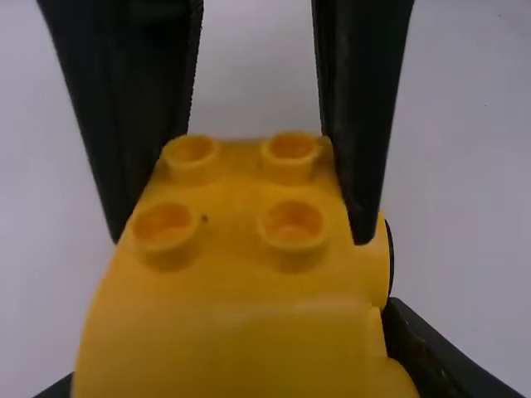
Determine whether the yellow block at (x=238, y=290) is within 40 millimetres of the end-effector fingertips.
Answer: no
